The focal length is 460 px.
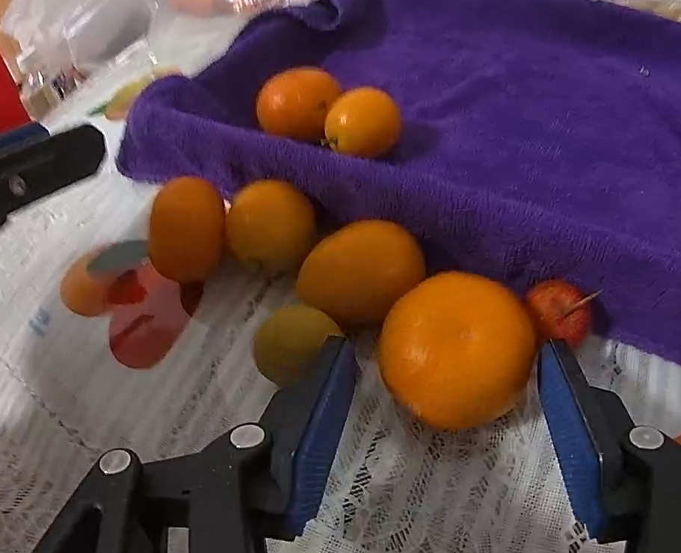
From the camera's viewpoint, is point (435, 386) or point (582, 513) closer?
point (582, 513)

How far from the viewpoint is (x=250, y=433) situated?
0.277 ft

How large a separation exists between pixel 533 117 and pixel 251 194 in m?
0.136

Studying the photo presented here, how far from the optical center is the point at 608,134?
0.594 ft

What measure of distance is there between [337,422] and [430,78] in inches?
7.68

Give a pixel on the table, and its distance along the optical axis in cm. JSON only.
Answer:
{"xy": [437, 531], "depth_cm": 10.9}

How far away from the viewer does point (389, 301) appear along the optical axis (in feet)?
0.443

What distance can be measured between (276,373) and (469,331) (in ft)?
0.188

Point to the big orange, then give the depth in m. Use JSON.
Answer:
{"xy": [457, 350], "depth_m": 0.106}

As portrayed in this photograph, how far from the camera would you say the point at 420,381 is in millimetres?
108

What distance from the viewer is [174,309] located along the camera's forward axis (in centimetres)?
17.2

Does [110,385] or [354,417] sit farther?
[110,385]

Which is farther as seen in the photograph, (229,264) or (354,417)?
(229,264)

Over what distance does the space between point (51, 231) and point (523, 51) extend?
0.293 m

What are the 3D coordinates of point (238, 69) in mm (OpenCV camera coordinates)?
(-59, -107, 225)

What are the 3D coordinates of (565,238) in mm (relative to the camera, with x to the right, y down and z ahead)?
(61, -10, 116)

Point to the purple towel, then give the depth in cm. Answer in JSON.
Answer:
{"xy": [557, 113], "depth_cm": 19.6}

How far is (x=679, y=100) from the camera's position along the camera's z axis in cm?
18.6

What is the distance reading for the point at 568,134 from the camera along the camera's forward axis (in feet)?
0.608

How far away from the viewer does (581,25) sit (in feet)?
0.728
